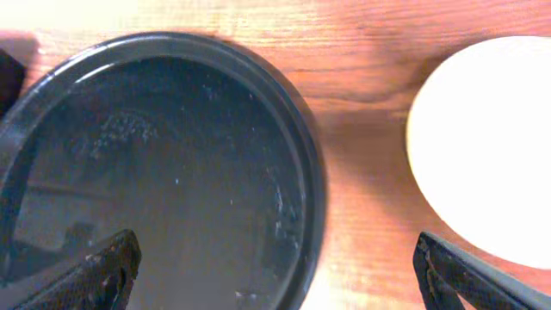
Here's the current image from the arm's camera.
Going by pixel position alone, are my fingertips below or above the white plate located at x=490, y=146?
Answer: below
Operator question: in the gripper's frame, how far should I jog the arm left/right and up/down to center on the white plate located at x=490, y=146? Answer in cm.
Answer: right 19.4 cm / down 2.6 cm
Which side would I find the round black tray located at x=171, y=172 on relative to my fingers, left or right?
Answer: left
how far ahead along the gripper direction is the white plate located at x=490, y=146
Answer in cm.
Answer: 15.8 cm
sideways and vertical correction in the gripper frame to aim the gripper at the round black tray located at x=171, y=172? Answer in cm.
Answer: left 10.3 cm / down 6.2 cm
